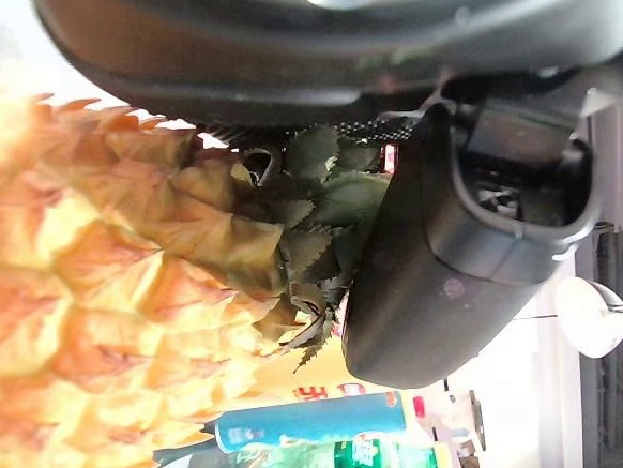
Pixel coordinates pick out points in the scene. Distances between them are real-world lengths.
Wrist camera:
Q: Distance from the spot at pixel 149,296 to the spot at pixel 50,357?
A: about 2.1 centimetres
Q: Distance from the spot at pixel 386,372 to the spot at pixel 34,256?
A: about 8.1 centimetres
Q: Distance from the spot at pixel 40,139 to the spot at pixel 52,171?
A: about 1.0 centimetres
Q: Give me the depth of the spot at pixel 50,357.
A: about 7.0 centimetres
